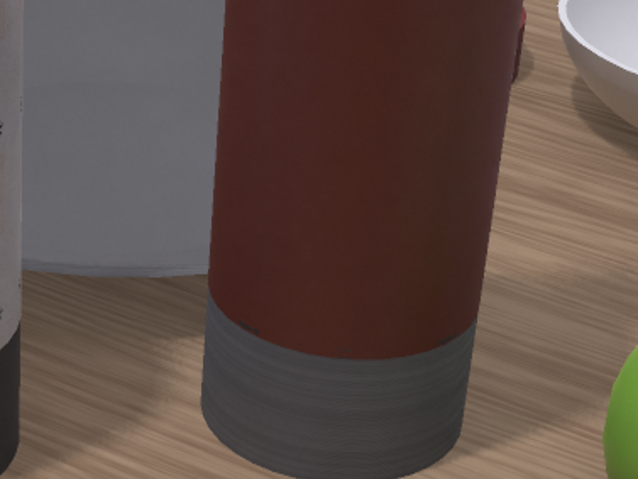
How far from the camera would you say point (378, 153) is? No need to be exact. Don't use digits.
forty-six centimetres

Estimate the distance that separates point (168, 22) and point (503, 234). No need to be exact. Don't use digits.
eighteen centimetres

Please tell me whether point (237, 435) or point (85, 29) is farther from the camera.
point (85, 29)

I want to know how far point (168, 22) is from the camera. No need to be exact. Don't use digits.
seventy-five centimetres

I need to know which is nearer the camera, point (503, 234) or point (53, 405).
point (53, 405)

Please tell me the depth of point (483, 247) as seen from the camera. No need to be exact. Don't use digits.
fifty centimetres

